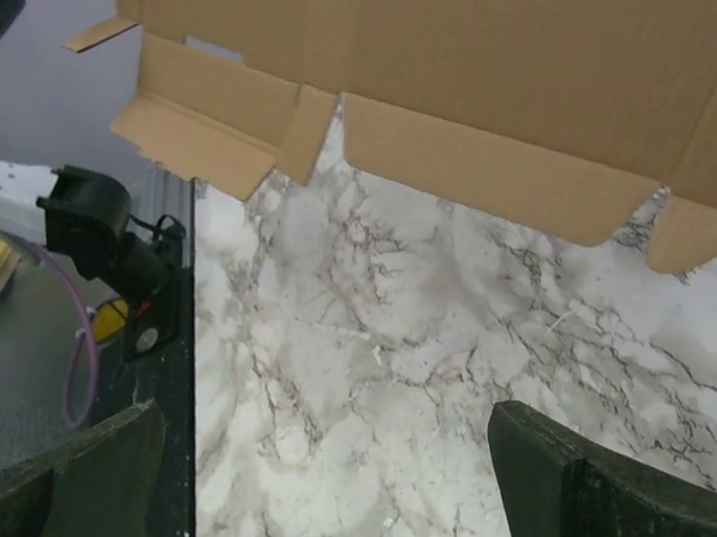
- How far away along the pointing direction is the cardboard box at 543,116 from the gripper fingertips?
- about 94 millimeters
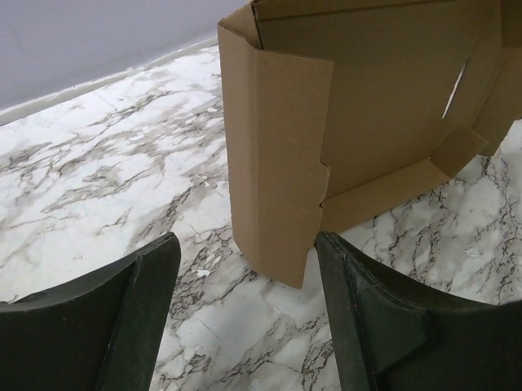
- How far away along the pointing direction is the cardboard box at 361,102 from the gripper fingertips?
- about 96 millimeters
